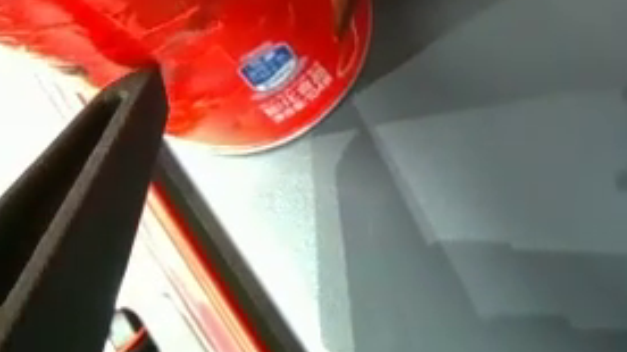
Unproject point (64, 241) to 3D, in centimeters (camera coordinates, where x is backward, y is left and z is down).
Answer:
(-9.3, 2.9, 0.8)

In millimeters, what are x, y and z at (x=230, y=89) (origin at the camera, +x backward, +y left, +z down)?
(-145, 15, -16)

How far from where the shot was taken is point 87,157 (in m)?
0.106

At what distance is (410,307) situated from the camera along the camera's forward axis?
0.168m

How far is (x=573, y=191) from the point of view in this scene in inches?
6.51

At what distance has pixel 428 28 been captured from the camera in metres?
0.179

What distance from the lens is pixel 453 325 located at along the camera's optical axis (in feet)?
0.545

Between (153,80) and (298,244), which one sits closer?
(153,80)

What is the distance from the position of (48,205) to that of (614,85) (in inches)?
4.96

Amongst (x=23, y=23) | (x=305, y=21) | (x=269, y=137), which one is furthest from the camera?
(x=269, y=137)

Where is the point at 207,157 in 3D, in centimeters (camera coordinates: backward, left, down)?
(-18.6, 2.5, -0.4)

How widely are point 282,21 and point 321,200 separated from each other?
0.054 meters

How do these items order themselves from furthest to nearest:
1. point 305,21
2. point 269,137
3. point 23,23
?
point 269,137 > point 305,21 > point 23,23

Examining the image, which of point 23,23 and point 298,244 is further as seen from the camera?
point 298,244

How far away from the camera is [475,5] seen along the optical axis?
0.177 m

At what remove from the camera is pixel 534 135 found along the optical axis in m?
0.169

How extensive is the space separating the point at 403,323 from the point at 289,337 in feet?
0.086

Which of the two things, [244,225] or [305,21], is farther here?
[244,225]

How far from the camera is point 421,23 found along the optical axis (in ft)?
0.589

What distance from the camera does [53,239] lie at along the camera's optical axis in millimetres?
91

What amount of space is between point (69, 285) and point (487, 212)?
101 mm

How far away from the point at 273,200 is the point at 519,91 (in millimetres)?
63

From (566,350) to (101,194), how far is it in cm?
10.7
